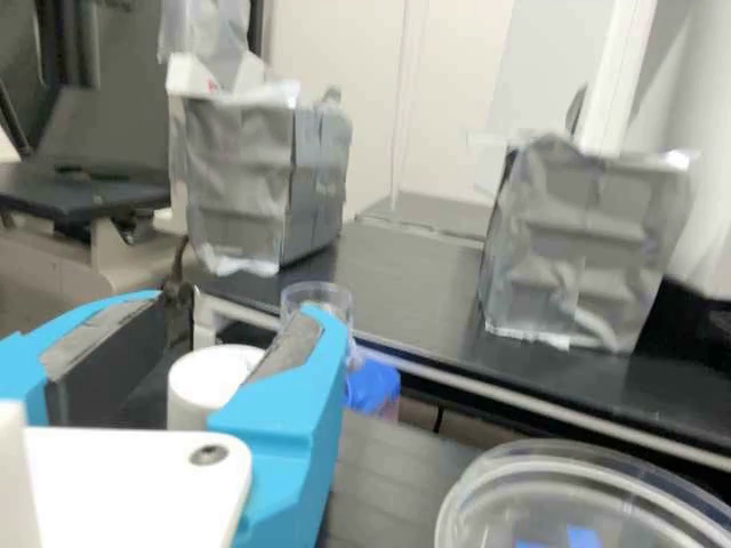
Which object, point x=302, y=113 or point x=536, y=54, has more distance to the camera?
That's point x=536, y=54.
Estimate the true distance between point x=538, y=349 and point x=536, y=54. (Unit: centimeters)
Around 30.7 centimeters.
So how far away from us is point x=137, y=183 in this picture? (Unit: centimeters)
Around 46.0 centimeters.
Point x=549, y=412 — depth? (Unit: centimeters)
Depth: 24.7 centimeters.
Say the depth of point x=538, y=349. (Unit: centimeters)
Estimated at 29.1 centimeters.
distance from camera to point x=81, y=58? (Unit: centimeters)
Roughly 40.5 centimeters from the viewpoint.
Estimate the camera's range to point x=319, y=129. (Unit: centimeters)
Looks like 36.8 centimeters.
